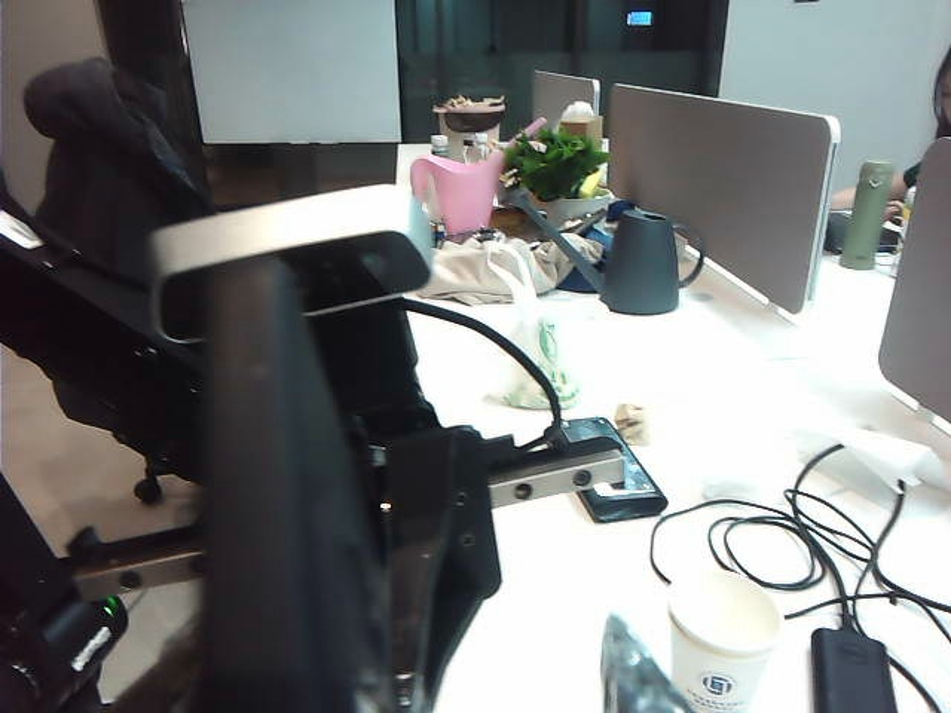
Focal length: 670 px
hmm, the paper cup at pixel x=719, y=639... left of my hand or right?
right
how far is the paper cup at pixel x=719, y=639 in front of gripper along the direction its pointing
21.8 cm
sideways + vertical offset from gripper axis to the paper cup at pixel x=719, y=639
15.6 cm right, then 30.4 cm down
